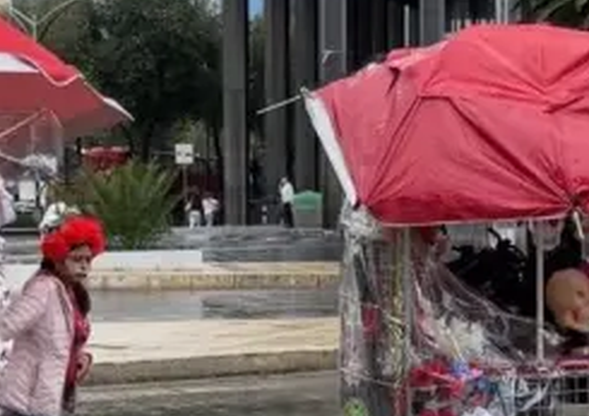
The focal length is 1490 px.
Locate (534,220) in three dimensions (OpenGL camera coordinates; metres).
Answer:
(1.13, -0.06, -6.95)

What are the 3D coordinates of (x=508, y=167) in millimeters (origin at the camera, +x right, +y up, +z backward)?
(967, 185, -6727)

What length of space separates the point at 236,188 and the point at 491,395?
41.6 metres

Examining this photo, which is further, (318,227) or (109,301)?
(318,227)

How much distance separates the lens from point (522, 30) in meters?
7.51

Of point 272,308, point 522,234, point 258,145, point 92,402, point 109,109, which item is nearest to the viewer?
point 109,109

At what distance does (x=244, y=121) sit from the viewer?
48.5 meters

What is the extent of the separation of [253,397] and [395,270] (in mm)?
6566

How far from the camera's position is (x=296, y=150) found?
50772 millimetres

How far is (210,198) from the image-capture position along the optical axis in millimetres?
51634

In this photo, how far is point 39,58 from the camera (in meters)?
5.86

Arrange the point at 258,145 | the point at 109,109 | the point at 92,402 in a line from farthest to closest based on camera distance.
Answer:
the point at 258,145 > the point at 92,402 > the point at 109,109

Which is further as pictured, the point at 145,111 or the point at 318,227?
the point at 145,111

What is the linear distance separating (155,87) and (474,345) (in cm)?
5445

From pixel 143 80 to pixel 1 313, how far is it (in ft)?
179

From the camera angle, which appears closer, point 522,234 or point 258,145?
point 522,234

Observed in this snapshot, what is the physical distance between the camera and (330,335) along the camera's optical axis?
17.6 metres

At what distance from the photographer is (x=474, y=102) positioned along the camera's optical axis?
6910 mm

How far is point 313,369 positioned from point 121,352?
6.79ft

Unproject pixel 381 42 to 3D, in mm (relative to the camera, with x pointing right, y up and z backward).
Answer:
(3357, 6418, -57885)

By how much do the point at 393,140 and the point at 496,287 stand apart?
1.40 meters

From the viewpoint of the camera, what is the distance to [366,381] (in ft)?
24.8

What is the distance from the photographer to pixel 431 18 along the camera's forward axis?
3958cm
